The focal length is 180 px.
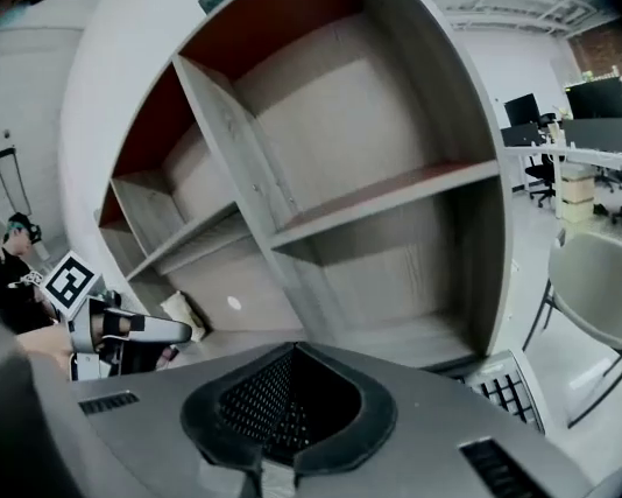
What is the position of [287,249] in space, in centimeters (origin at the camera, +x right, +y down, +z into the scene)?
(-3.0, 0.0, 22.2)

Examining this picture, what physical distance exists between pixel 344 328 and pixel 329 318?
0.268ft

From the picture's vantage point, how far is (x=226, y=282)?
0.42m

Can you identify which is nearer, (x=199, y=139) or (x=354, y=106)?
(x=354, y=106)

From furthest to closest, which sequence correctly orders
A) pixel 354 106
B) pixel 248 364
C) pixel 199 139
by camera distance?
pixel 199 139, pixel 354 106, pixel 248 364

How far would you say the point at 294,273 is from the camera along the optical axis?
226 mm

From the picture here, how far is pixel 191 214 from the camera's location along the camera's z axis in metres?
0.36

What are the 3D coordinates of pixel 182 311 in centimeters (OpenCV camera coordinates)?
(-42.5, 20.9, 48.2)

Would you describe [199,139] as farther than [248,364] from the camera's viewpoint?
Yes

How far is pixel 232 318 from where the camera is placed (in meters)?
0.49

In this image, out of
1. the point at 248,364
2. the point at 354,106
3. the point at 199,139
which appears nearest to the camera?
the point at 248,364

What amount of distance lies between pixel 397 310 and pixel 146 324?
1.302 feet

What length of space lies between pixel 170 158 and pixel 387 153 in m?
0.45

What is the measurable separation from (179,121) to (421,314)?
609 mm

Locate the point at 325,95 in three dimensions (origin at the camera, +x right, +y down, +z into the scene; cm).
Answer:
(2.3, -21.9, 20.4)

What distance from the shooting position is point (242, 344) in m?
0.44

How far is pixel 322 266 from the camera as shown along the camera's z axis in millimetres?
315

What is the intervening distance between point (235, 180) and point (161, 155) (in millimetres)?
333

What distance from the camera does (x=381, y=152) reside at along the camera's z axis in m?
0.22

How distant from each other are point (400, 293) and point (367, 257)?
9.8 cm

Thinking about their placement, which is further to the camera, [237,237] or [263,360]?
[237,237]

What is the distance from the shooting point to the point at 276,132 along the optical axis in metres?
0.24

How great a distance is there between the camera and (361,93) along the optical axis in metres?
0.19
